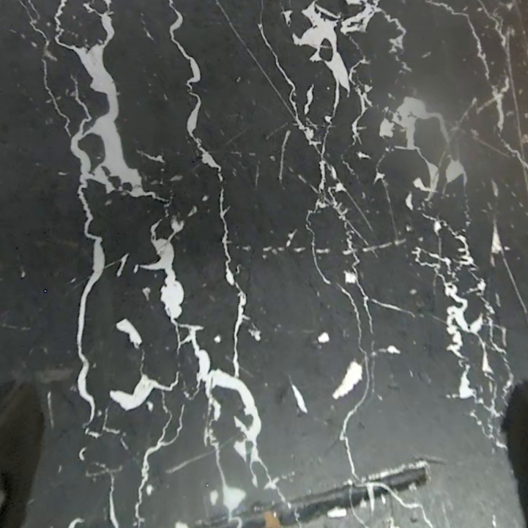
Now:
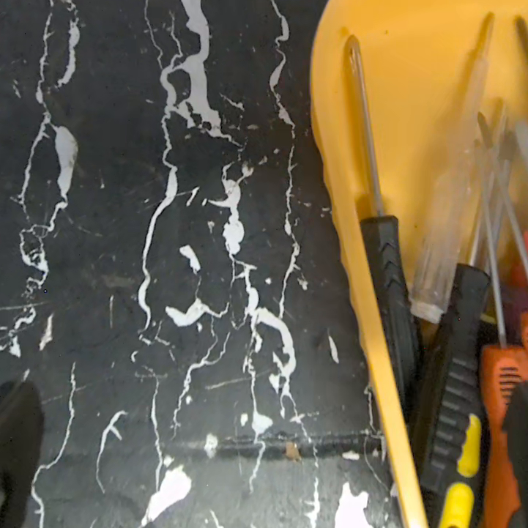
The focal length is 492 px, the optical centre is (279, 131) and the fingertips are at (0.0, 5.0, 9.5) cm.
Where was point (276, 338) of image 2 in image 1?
[235, 400]
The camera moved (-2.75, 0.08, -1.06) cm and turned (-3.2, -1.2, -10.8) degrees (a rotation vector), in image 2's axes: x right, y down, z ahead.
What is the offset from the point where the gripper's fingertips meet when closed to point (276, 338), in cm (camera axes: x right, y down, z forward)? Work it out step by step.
Match in image 1: (235, 400)
Lens distortion: small
Without the rotation = (235, 400) rotated by (3.2, 1.2, 10.8) degrees = (201, 353)
Parallax in x = 201 - 276 = -75 px
Pixels from centre = 201 - 279 = -78 px
Depth = (focal length * move right - pixels from centre * move ahead) / parallax = (492 * (-2.75) - (-78) * (-1.06)) / (-75) = (-1353 - 82.68) / (-75) = -1435.68 / (-75) = 19.1 cm
Right of the camera ~ -0.1 cm
Down from the camera ~ 7.5 cm
From the fingertips = (right, down, depth) - fingertips = (-0.1, 7.5, 19.1) - (0.0, 5.0, 9.5) = (-0.1, 2.5, 9.6) cm
Would closing now pinch that exact spot? no
